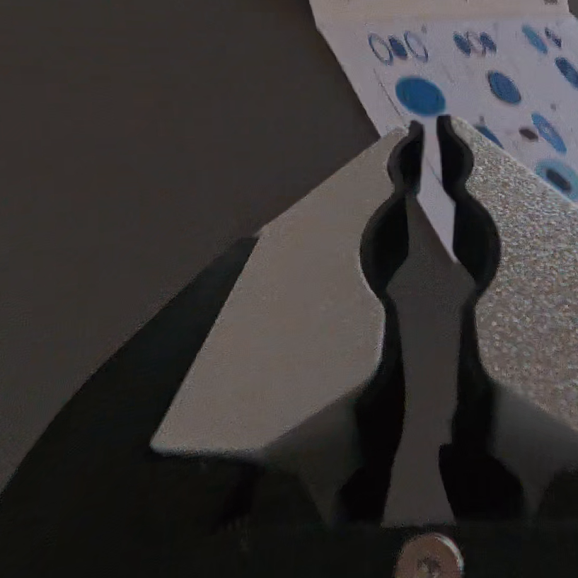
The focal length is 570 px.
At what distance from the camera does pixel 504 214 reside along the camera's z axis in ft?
0.304

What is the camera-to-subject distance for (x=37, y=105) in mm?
328

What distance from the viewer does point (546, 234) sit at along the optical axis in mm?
88

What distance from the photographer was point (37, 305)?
0.284m

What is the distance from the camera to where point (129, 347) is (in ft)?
0.285

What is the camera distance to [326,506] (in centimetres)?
8.4

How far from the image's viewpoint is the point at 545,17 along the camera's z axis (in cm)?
47.7

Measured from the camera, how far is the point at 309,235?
0.323 ft

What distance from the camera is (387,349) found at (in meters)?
0.078
